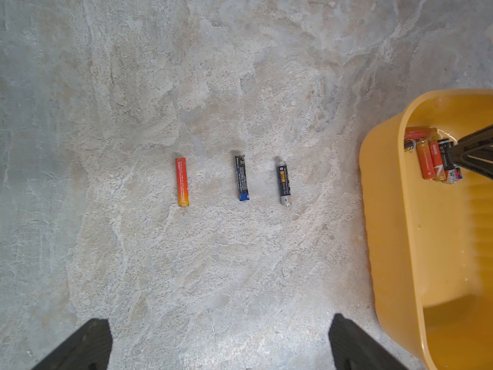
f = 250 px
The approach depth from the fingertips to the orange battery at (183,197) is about 14 cm.
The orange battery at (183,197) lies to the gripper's left.
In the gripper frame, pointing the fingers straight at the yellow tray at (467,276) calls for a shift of 28 cm to the right and 13 cm down.
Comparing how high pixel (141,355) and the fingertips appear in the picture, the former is lower.
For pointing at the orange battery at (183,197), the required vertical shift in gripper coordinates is down.
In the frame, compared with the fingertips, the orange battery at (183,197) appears higher.
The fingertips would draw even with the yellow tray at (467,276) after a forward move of 15 cm.
